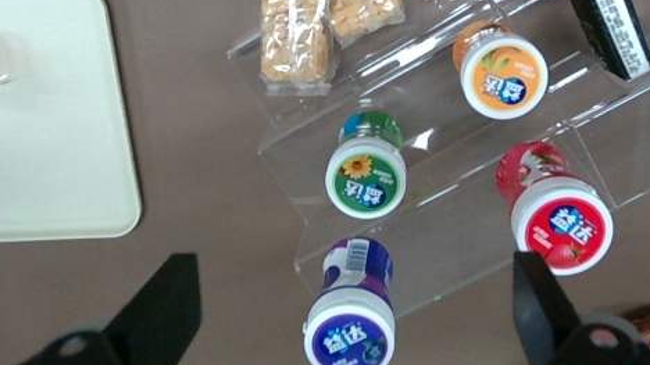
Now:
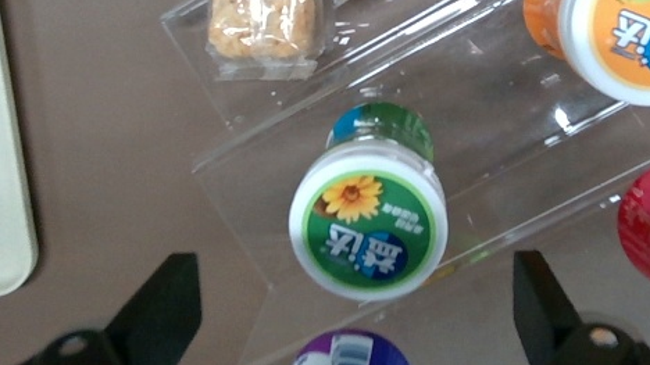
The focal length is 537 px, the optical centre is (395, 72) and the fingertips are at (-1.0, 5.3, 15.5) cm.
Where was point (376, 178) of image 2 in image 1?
[369, 157]
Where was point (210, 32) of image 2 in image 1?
[262, 65]
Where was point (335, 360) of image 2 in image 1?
[350, 250]
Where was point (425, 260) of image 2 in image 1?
[395, 196]
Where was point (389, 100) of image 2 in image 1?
[376, 108]
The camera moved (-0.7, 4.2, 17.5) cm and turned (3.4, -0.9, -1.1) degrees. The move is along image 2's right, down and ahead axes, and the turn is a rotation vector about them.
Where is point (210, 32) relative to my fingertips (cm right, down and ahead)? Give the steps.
Same point in image 1: (262, 65)
Lens distortion: small
Without the rotation = (262, 65) rotated by (-3.4, 0.9, 1.1) degrees = (271, 94)
Parallax in y = 94 − 32 = 62 px
Pixels from centre = 94 − 72 = 22 px
Depth = (focal length × move down − pixels from centre × move ahead) / parallax = (537 × 4.2 − 22 × 17.5) / 62 = (2255.4 − 385) / 62 = 1870.4 / 62 = 30.2 cm
Right of the camera = (x − centre x) × depth / focal length = (210 − 395) × 30.2 / 537 = -10.4 cm
Down from the camera = (y − centre y) × depth / focal length = (32 − 72) × 30.2 / 537 = -2.2 cm
Offset = (right, down, depth) − fingertips = (-10.4, -2.2, 30.2) − (-1.0, 5.3, 15.5) = (-9.4, -7.5, 14.7) cm
Between the fingers? no
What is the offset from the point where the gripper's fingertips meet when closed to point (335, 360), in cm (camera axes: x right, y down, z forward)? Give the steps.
Same point in image 1: (350, 250)
Lens distortion: small
Without the rotation = (350, 250) rotated by (-3.4, 0.9, 1.1) degrees = (354, 285)
Parallax in y = 285 − 360 = -75 px
Pixels from centre = 285 − 72 = 213 px
Depth = (focal length × move down − pixels from centre × move ahead) / parallax = (537 × 4.2 − 213 × 17.5) / (-75) = (2255.4 − 3727.5) / (-75) = -1472.1 / (-75) = 19.6 cm
Right of the camera = (x − centre x) × depth / focal length = (335 − 395) × 19.6 / 537 = -2.2 cm
Down from the camera = (y − centre y) × depth / focal length = (360 − 72) × 19.6 / 537 = 10.5 cm
Offset = (right, down, depth) − fingertips = (-2.2, 10.5, 19.6) − (-1.0, 5.3, 15.5) = (-1.2, 5.2, 4.1) cm
Between the fingers? no
